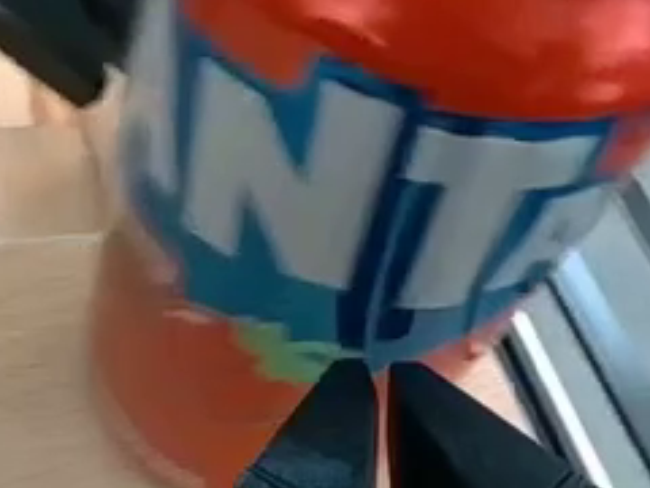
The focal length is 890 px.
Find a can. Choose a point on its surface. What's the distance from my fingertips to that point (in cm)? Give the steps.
Where the fingertips would meet: at (402, 412), depth ≈ 10.9 cm
Can: at (402, 101), depth ≈ 8.6 cm
Forward = object depth - fingertip depth = 8.6 - 10.9 = -2.3 cm
Right of the fingertips ≈ -0.2 cm
Down from the fingertips ≈ -3.4 cm
Straight-line distance = √(forward² + right² + down²) = √((-2.3)² + (-0.2)² + (-3.4)²) = 4.1 cm
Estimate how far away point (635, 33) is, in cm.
8.4
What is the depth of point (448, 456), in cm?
7.9
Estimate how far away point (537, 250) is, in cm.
10.5
